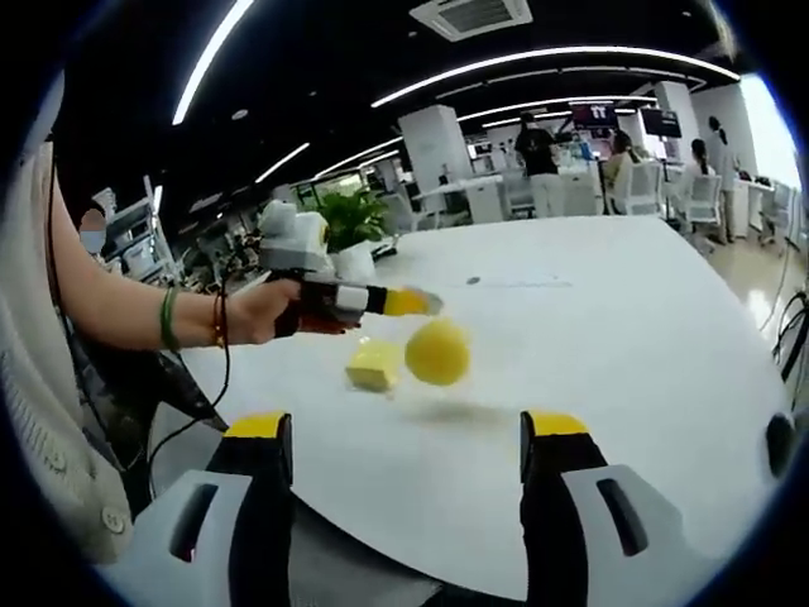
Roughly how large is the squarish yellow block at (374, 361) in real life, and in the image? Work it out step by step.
True size ≈ 8.6 cm
Edge pixels: (366, 389), (380, 342)
Apparent size = √((380 − 366)² + (389 − 342)²) = 49 px
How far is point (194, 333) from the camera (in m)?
0.219
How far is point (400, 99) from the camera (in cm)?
407.7
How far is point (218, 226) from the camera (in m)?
4.695
